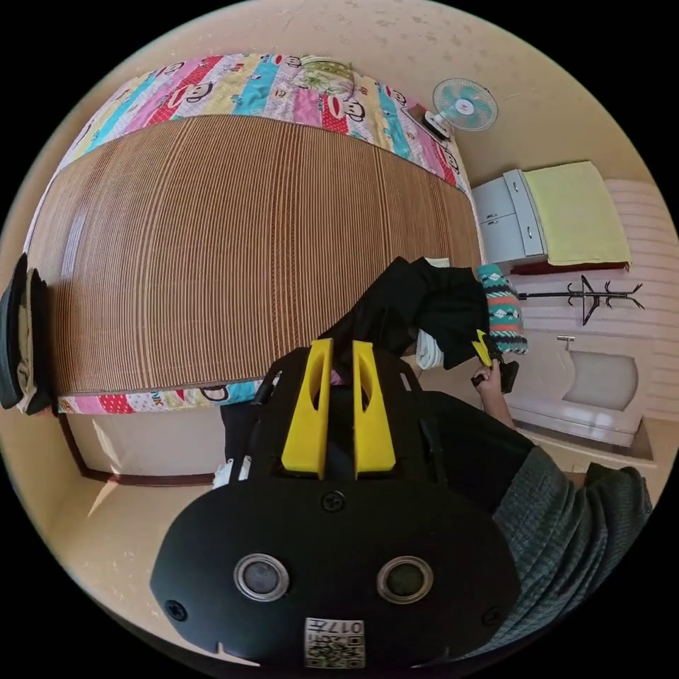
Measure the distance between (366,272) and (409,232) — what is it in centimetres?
23.2

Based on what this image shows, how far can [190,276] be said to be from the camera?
1.004 ft

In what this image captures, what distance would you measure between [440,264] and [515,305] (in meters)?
0.292

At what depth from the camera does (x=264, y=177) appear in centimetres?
34.4

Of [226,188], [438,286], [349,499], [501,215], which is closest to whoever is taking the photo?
[349,499]

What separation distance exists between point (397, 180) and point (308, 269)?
0.469 meters

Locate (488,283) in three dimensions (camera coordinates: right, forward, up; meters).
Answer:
(0.479, 0.535, 0.205)

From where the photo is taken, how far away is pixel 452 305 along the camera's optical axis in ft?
1.735

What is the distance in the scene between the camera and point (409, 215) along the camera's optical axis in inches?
21.13

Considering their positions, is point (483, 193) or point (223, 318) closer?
point (223, 318)

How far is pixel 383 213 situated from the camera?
1.619 ft

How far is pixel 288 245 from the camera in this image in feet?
1.283

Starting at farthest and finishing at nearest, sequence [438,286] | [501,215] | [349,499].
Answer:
[501,215] > [438,286] > [349,499]

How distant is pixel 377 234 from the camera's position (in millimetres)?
488

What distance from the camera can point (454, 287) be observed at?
530 millimetres

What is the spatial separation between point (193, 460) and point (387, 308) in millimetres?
1105

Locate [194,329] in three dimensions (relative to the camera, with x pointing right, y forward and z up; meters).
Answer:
(-0.287, 0.318, 0.032)

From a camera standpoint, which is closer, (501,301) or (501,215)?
(501,301)

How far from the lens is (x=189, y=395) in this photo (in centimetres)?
31.8

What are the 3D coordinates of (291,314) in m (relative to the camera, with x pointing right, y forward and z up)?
(-0.108, 0.404, 0.066)

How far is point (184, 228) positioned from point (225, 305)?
196mm

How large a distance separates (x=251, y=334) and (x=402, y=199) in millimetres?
601
